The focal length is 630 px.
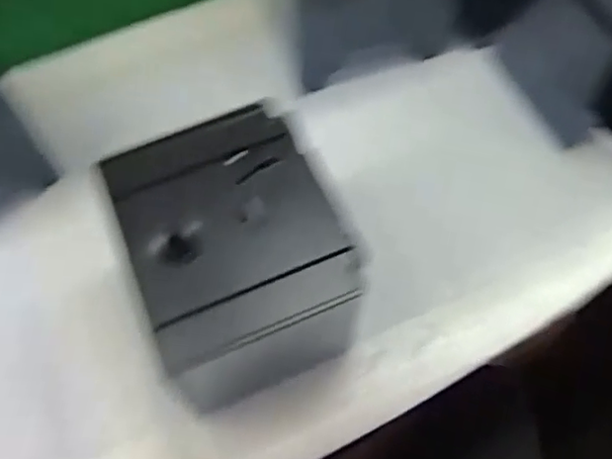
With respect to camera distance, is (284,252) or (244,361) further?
(244,361)

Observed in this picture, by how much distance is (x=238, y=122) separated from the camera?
43.6cm

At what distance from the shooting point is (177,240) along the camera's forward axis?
1.273 feet

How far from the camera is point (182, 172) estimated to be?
41.2 cm

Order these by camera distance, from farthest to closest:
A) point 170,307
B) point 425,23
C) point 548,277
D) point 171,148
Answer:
point 425,23, point 548,277, point 171,148, point 170,307

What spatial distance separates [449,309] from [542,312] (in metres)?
0.075

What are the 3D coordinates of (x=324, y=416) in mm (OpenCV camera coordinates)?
(15, 147, 491)

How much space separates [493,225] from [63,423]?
403 millimetres

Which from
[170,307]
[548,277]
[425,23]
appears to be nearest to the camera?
[170,307]

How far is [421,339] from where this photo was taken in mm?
505

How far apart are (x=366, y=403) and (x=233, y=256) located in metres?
0.186

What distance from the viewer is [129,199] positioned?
0.400 meters

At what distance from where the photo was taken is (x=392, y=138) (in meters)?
0.622

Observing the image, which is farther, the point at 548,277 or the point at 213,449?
the point at 548,277

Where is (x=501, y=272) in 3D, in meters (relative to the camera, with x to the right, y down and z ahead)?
(0.173, 0.038, 0.557)

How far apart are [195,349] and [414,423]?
0.561 meters

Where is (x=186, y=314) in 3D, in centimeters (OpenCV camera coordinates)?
(-7.1, 5.0, 37.2)

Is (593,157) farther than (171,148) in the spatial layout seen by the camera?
Yes

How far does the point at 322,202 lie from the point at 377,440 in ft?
1.871

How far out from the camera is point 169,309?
1.208ft

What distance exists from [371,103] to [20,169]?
33.5 centimetres

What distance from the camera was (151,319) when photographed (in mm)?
365

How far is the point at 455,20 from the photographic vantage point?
598mm
